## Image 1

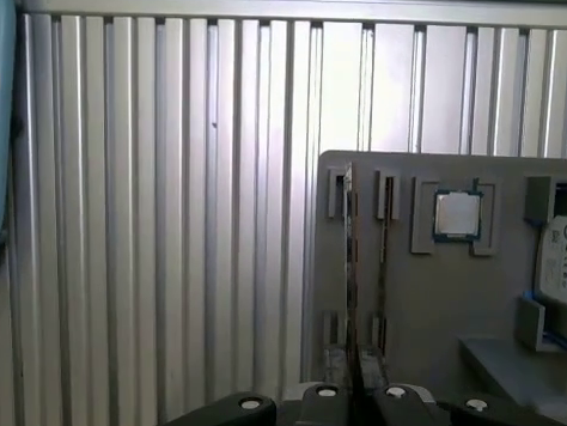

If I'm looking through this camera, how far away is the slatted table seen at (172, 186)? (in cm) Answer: 37.6
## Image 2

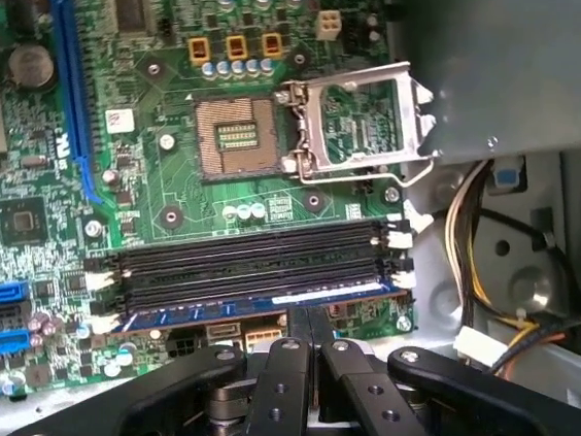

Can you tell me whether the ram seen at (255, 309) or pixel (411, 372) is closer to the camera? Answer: pixel (411, 372)
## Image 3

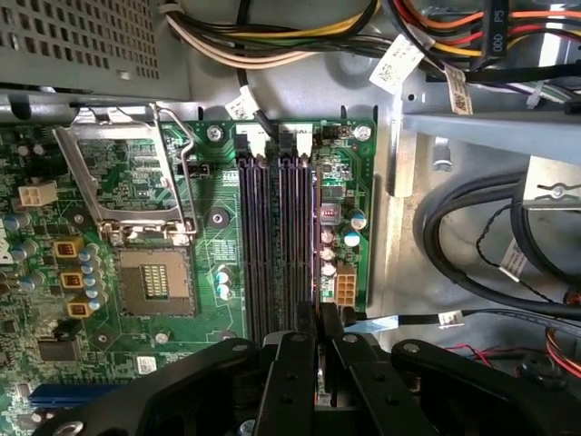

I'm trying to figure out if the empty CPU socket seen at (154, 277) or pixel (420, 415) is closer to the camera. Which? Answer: pixel (420, 415)
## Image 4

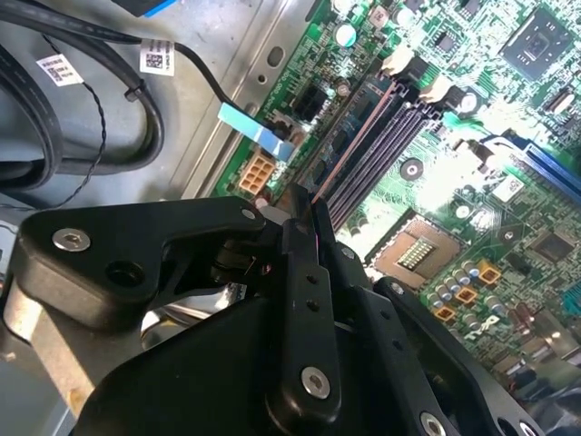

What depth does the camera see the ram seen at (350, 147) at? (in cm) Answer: 16.7
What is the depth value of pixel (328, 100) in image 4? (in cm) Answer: 15.9
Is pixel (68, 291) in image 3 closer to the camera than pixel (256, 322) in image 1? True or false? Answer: true
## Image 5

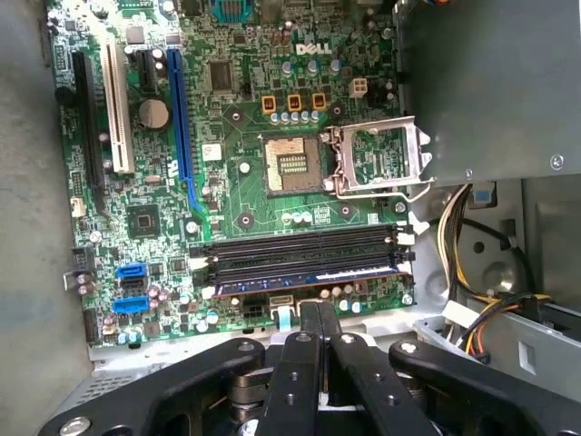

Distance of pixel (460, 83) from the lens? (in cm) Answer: 21.0
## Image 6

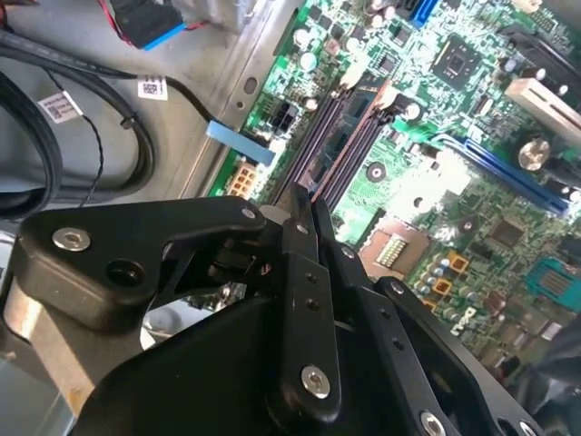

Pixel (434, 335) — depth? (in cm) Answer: 9.8
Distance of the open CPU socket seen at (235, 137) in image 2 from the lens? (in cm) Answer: 20.8
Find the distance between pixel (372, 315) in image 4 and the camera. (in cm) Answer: 8.7
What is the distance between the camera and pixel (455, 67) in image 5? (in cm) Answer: 21.4
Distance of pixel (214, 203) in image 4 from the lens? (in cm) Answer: 10.8
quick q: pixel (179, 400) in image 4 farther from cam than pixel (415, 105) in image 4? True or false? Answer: false
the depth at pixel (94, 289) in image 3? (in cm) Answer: 19.6
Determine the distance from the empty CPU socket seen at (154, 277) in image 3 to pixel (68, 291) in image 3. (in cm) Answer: 5.1
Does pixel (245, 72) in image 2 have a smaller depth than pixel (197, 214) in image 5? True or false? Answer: true
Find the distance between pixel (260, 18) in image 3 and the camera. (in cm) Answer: 16.7
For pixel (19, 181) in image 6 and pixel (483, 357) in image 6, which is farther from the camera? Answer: pixel (483, 357) in image 6
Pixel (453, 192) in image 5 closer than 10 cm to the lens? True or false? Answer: false
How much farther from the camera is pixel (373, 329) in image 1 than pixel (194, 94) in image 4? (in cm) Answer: 17.7
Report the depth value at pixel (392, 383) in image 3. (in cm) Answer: 8.8
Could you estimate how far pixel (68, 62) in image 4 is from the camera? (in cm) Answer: 15.1
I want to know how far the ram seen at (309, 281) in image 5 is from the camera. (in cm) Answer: 25.1
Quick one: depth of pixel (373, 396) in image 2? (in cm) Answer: 8.9
